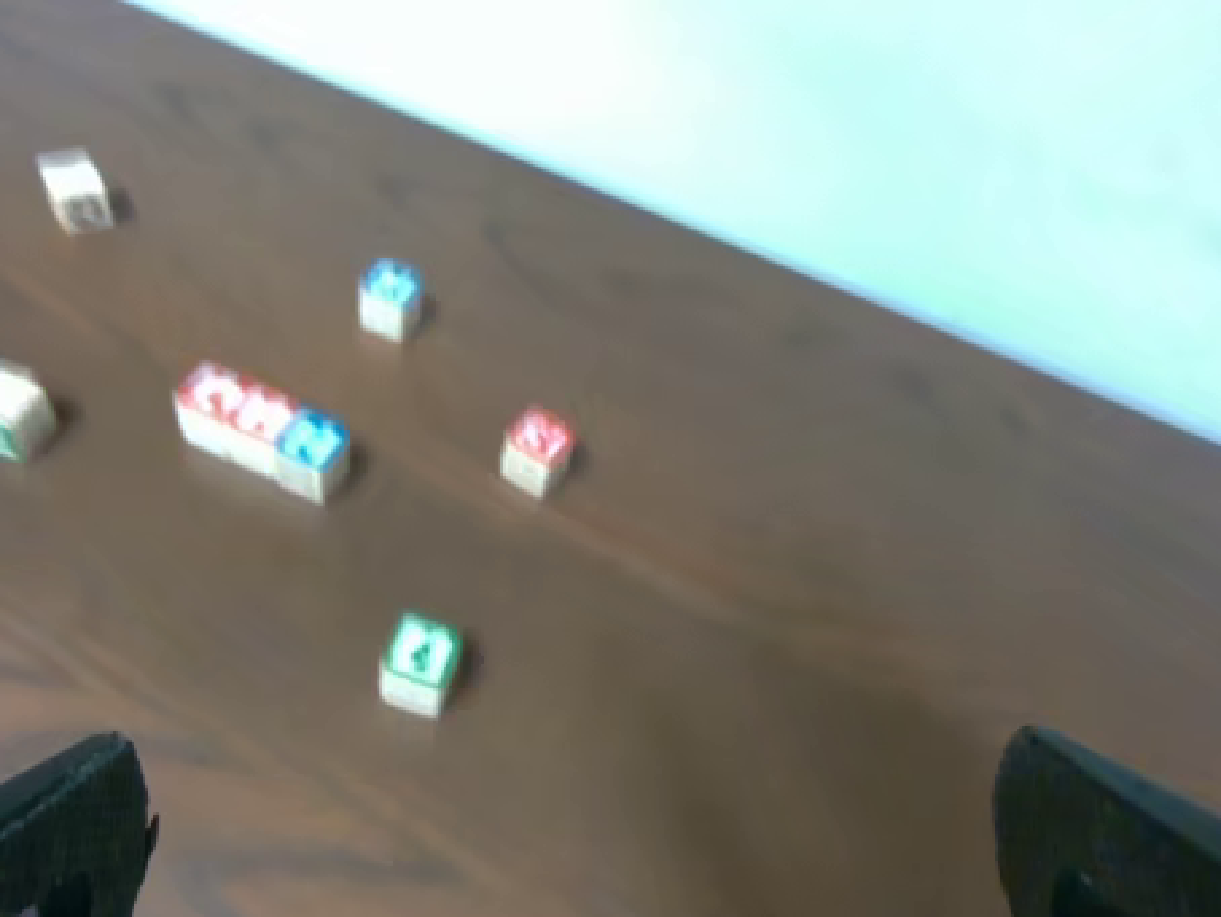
narrower than 0.9 in, the wooden cube seen at 539,439?
A: No B: Yes
A
Depth reading at the blue-faced cube seen at 394,294?
A: 21.7 in B: 45.3 in C: 94.6 in
A
How far is the wooden cube seen at 539,439 located from the blue-faced cube seen at 394,294?
A: 5.6 in B: 11.2 in C: 2.8 in
A
From the camera, how far is the wooden cube seen at 539,439?
A: 12.9 in B: 45.5 in C: 19.6 in D: 29.9 in
C
